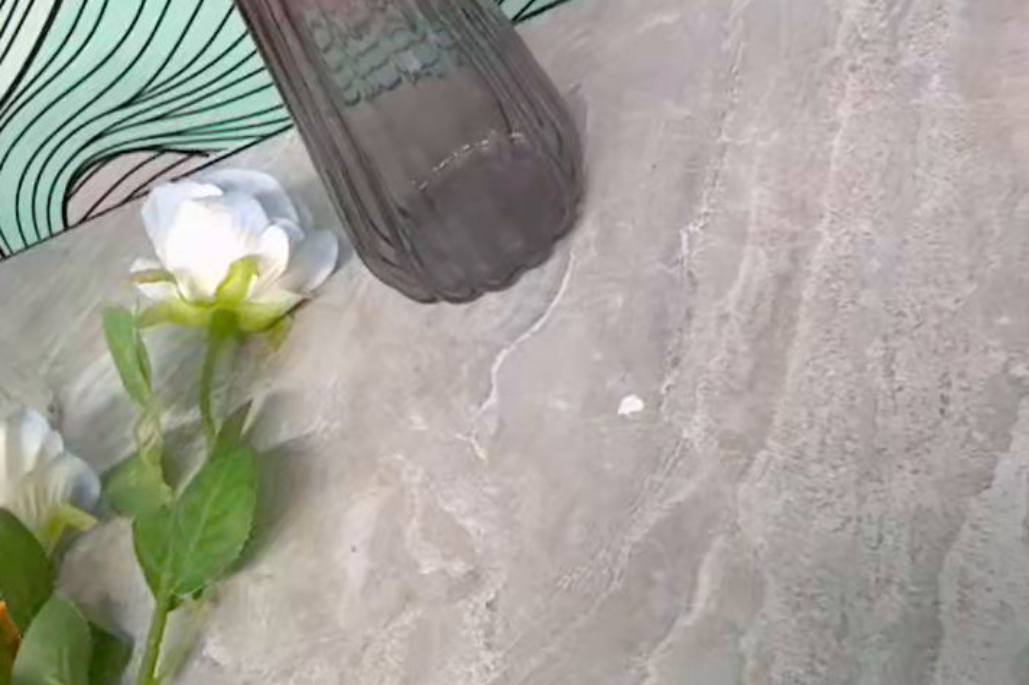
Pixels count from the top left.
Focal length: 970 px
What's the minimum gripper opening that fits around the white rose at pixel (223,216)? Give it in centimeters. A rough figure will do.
8 centimeters
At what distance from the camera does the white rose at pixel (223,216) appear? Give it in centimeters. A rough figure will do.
41 centimeters
